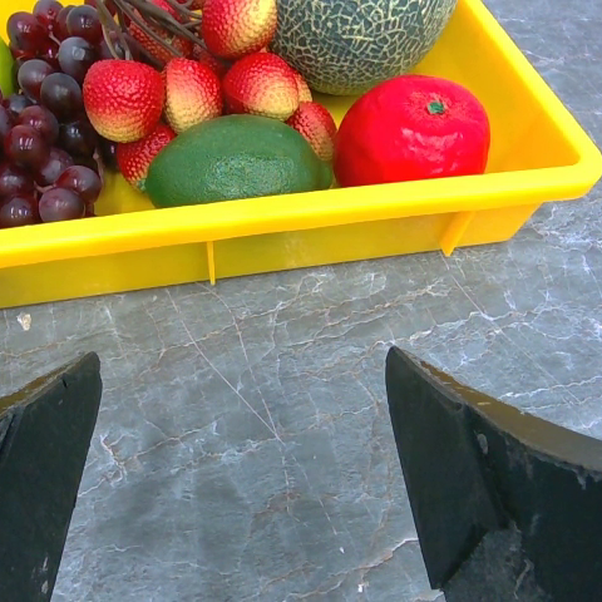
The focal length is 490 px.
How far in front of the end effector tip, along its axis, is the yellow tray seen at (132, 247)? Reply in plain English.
Counting only the direction the gripper points, the yellow tray seen at (132, 247) is ahead of the jaw tips by 0.068 m.

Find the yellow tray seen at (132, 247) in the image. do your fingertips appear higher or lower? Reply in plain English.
In the image, the fingertips appear lower than the yellow tray seen at (132, 247).

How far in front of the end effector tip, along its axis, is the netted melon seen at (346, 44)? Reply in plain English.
Counting only the direction the gripper points, the netted melon seen at (346, 44) is ahead of the jaw tips by 0.197 m.

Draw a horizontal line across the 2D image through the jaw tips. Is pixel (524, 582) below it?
Yes.

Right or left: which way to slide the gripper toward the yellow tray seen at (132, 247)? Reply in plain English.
To center on the yellow tray seen at (132, 247), the arm must translate left.

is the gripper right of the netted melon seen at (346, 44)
No.

